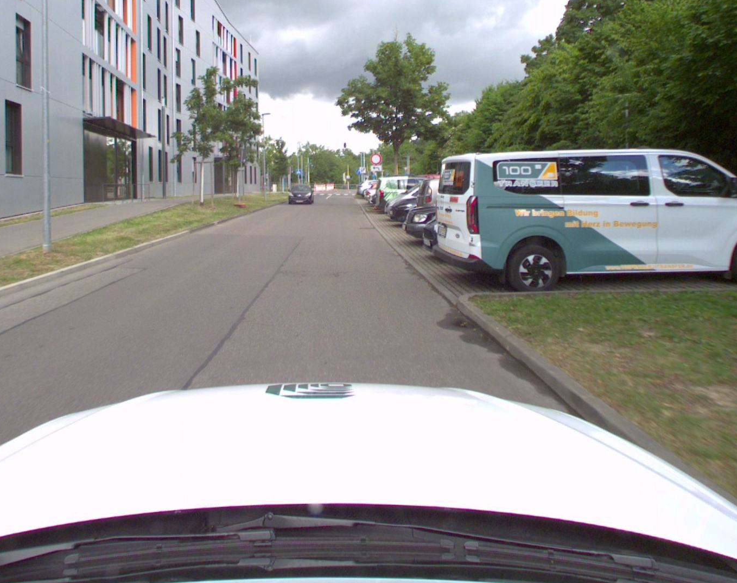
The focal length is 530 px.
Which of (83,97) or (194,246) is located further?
(83,97)

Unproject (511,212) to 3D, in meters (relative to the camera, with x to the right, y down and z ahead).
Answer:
(1.90, -1.08, 7.36)

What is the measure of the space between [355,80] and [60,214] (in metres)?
17.2

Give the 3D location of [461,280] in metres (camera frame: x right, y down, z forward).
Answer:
(1.40, -0.21, 8.63)

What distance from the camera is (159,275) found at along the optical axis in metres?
8.50

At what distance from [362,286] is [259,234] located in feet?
26.3

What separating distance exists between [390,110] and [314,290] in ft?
65.9

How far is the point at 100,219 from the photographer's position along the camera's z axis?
14.9 meters

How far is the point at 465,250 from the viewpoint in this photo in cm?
761

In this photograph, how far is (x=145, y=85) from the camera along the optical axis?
2952 cm

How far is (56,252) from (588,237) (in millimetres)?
8919

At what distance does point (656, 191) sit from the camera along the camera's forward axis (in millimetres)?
7645

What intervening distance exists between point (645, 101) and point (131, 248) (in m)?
16.1

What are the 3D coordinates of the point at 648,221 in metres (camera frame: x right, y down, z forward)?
(3.74, -0.98, 7.62)

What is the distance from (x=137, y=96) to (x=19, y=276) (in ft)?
79.3

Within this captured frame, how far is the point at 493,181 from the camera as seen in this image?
24.0 feet

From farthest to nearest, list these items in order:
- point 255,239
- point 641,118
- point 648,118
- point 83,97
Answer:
point 83,97
point 641,118
point 648,118
point 255,239

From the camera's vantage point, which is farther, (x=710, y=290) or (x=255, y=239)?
(x=255, y=239)

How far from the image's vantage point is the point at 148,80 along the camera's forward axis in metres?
30.1

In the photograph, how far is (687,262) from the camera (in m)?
7.90

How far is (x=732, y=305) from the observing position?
6715 millimetres

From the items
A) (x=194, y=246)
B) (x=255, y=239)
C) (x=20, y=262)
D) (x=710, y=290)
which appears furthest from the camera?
(x=255, y=239)

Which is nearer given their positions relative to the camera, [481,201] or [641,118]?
[481,201]
